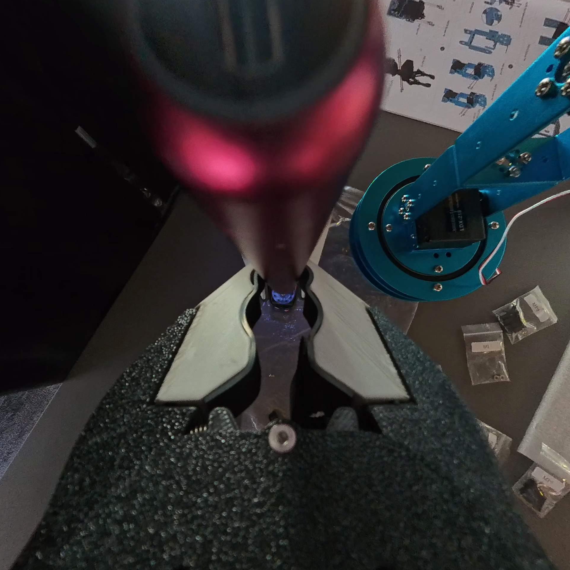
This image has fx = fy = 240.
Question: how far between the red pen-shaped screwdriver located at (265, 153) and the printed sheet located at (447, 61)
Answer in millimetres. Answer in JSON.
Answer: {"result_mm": 418}

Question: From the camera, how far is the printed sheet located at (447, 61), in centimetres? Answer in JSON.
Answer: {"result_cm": 30}

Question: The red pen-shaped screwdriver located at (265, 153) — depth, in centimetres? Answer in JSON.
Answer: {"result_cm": 4}

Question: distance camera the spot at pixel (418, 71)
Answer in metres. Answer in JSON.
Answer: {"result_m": 0.29}

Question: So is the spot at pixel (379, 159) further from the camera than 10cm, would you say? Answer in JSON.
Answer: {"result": true}

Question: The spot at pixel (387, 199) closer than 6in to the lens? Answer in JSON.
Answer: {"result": false}

